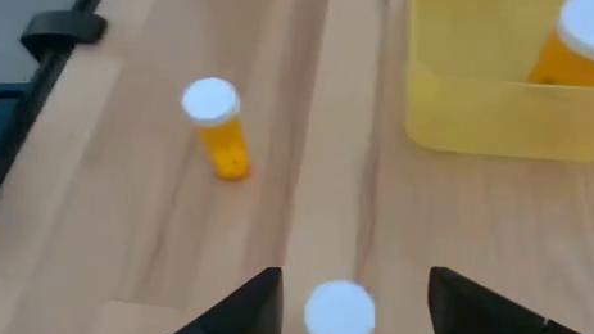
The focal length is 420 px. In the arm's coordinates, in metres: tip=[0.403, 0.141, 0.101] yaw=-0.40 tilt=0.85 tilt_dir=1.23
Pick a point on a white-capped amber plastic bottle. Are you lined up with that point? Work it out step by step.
White-capped amber plastic bottle: at (341, 320)
Where the gripper would land if lowered vertically: (352, 324)
Error right in the image ~ -0.004 m
Error up in the image ~ 0.001 m
Image right, in the arm's axes = (cos(yaw), sin(yaw)) = (cos(-0.40), sin(-0.40)) = (0.921, -0.389)
Image up, in the arm's axes = (-sin(yaw), cos(yaw)) = (0.389, 0.921)
Move = error right * image right + error up * image up = -0.004 * (0.921, -0.389) + 0.001 * (0.389, 0.921) = (-0.003, 0.002) m
Goal = tip + move = (0.403, 0.141) + (-0.003, 0.002) = (0.400, 0.143) m
Distance to move = sqrt((-0.003)**2 + 0.002**2) = 0.004 m
Lined up (within 0.02 m)? 0.004 < 0.02, so yes
